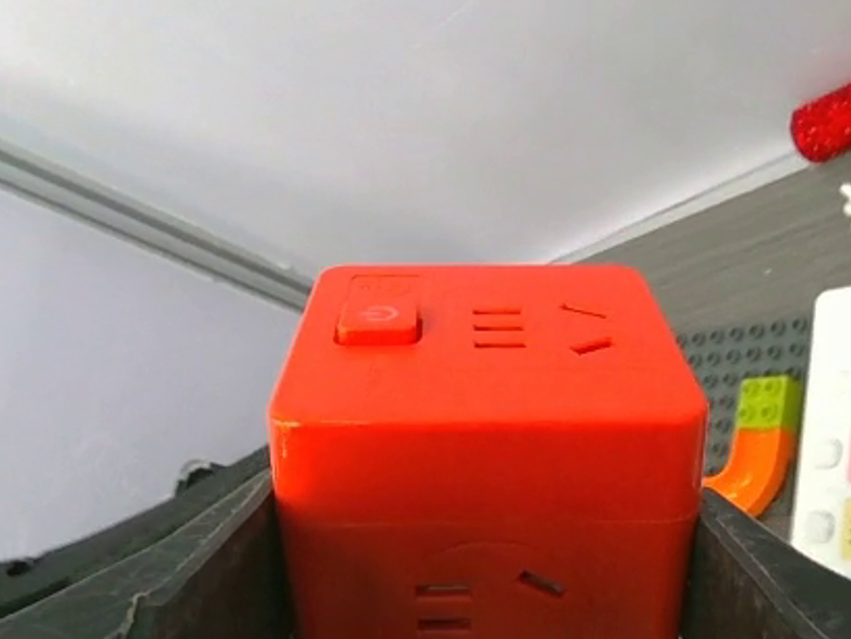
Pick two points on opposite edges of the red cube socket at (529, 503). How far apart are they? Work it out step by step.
True size ≈ 5.7 cm
Endpoints: (277, 503), (698, 503)
Size in the image = 698 - 277 = 421 px
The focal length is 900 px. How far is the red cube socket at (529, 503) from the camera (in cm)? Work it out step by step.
Depth = focal length * true size / size in the image = 900 * 5.7 / 421 = 12.2 cm
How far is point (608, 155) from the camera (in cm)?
67.3
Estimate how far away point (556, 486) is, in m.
0.120
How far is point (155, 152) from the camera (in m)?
0.745
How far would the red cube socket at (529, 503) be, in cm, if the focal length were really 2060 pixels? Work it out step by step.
Depth = focal length * true size / size in the image = 2060 * 5.7 / 421 = 27.9 cm
